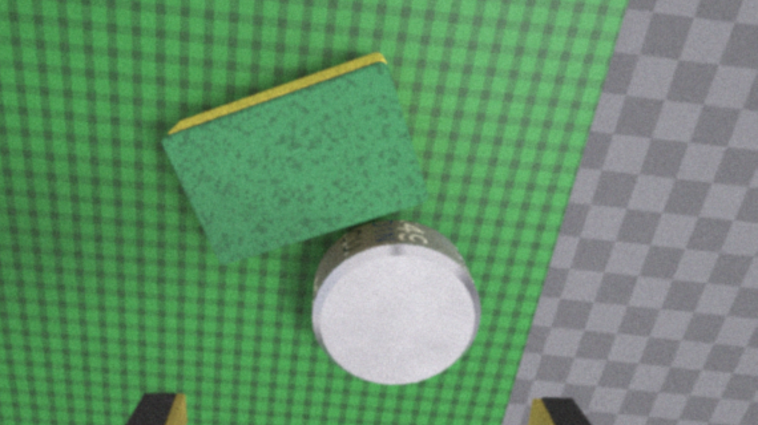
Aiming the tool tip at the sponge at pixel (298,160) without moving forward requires 0.022 m to the left and 0.038 m up.
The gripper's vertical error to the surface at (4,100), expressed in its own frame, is 0.059 m up.
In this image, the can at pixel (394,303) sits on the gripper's right.
